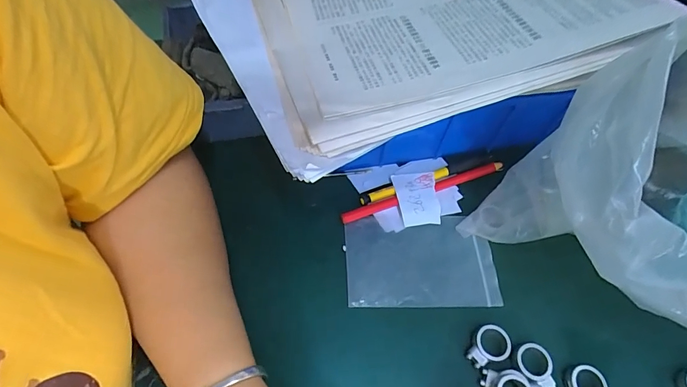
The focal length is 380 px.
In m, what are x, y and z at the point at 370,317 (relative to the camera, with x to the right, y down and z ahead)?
(0.021, 0.095, 0.287)

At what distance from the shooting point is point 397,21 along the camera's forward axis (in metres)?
0.306

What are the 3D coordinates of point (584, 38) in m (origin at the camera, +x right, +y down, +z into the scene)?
(0.162, -0.104, 0.258)

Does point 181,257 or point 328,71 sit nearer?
point 181,257

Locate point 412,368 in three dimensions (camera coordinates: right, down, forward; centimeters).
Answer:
(5.0, 12.7, 27.0)

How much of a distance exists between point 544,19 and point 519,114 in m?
0.075

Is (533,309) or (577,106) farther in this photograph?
(533,309)

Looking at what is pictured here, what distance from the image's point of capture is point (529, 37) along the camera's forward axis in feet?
0.889

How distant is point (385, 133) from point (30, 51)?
0.584ft

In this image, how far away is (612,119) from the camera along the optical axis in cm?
21.8

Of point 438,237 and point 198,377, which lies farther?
point 438,237

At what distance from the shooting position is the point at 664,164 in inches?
12.15

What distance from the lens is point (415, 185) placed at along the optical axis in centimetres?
34.2

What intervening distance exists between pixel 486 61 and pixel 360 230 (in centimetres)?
16.1

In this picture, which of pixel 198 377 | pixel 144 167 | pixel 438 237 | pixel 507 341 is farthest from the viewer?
pixel 438 237

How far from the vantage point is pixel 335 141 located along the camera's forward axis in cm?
23.7

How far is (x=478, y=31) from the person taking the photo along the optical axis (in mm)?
283

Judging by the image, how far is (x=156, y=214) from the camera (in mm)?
246

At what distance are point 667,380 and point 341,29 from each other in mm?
364

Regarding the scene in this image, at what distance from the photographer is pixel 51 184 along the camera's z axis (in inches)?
7.07

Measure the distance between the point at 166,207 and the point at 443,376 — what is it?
0.748ft

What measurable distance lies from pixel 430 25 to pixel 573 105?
0.124m

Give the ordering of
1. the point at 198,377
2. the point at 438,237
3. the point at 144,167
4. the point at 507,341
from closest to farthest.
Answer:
the point at 198,377 → the point at 144,167 → the point at 507,341 → the point at 438,237
